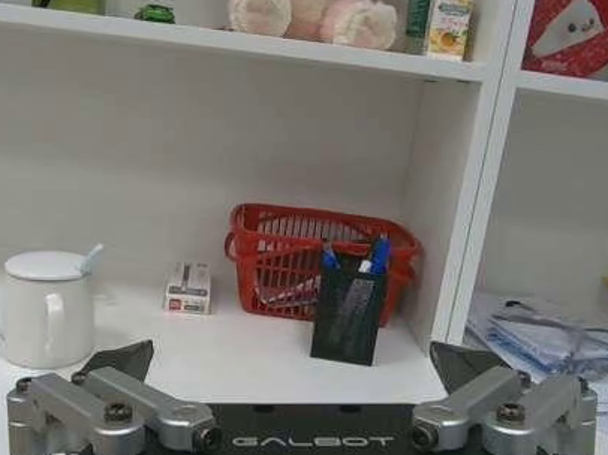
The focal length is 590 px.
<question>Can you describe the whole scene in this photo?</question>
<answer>A robot gripper faces a white shelving unit. On the shelf in front of it are a white lidded mug, a small box, a red plastic basket and a black holder with pens in it. More items, including pale pink plush-looking objects, sit on the shelf above, and there are flat packages in the compartment to the right.</answer>
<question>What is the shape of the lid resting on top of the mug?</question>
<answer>The lid is round.</answer>
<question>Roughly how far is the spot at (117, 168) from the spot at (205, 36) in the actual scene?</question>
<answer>I get 34.0 centimetres.</answer>
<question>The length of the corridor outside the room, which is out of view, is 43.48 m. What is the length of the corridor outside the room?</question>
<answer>43.48 m</answer>
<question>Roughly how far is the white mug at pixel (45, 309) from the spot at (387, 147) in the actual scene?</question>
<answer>The distance is about 55.0 centimetres.</answer>
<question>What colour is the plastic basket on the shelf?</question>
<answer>The basket is red.</answer>
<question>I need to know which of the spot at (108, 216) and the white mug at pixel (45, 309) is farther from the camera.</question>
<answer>I think the spot at (108, 216).</answer>
